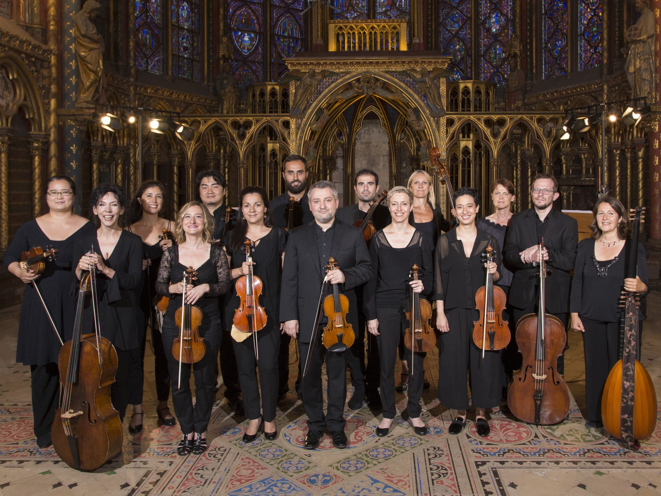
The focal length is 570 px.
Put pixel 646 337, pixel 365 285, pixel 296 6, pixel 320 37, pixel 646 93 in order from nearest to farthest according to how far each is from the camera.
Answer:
1. pixel 365 285
2. pixel 646 337
3. pixel 646 93
4. pixel 320 37
5. pixel 296 6

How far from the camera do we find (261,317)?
10.7ft

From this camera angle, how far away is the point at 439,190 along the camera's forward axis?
389 inches

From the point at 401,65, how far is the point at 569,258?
22.4ft

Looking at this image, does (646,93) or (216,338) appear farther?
(646,93)

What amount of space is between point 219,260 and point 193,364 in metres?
0.63

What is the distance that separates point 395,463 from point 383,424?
0.40 m

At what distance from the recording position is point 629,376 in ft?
10.8

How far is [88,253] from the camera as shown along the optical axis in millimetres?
3171

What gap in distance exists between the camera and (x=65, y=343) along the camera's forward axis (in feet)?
10.6

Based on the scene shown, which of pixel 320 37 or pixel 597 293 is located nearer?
pixel 597 293

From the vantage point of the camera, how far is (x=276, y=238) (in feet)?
11.7

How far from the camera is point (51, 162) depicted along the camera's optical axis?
8.48m

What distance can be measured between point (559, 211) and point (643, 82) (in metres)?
6.27

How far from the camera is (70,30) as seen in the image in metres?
8.61

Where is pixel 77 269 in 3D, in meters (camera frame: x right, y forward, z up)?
(-1.42, 3.17, -0.12)

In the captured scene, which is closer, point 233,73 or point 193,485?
point 193,485

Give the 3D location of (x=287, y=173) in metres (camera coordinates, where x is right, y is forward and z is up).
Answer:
(-0.34, 4.49, 0.59)

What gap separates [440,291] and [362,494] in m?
1.31

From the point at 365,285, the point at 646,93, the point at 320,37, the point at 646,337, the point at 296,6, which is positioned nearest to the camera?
the point at 365,285

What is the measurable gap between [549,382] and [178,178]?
1003 cm

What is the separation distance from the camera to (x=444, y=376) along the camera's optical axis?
3652mm

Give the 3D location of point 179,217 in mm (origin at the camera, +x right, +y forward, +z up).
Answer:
(-902, 3371, 185)
